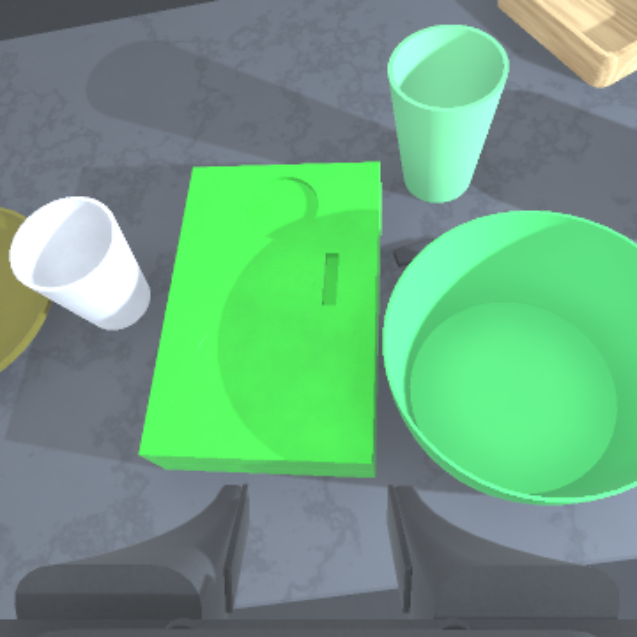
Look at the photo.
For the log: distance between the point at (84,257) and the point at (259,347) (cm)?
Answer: 16.5
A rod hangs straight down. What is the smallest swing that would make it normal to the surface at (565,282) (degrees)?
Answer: 78
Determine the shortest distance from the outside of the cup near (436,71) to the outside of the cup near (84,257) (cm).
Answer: 19.8
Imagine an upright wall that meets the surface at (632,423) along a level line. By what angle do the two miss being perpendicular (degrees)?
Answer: 77
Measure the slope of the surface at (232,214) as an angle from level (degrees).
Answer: 0
